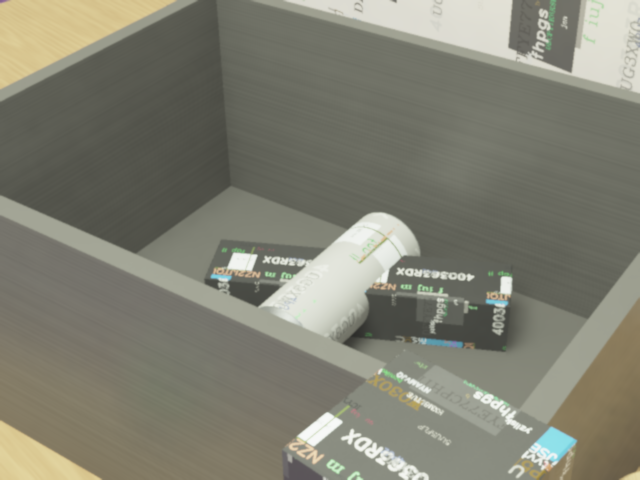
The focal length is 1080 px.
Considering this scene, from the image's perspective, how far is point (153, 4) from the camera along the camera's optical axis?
1.196 metres

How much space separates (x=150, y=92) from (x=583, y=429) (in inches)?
16.30

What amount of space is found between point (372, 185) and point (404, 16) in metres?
0.420

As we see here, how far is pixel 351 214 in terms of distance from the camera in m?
0.812

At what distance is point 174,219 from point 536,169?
287 mm

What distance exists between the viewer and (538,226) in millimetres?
716

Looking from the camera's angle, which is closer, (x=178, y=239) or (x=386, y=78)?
(x=386, y=78)

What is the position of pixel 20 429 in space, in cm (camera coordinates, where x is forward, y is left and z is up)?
(65.4, 18.2, -11.5)

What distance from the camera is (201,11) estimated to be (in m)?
0.775

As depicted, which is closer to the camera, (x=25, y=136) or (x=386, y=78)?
(x=25, y=136)

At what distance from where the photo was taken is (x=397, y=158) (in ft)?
2.488

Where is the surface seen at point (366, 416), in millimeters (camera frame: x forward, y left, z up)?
(355, -15, -58)

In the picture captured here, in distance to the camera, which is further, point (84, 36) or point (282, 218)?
point (84, 36)

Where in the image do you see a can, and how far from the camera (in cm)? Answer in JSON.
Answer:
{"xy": [343, 277], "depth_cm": 69.0}

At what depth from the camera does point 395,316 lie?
701 millimetres

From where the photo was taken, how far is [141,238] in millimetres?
802

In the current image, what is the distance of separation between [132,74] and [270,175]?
153mm

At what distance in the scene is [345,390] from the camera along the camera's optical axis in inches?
17.76
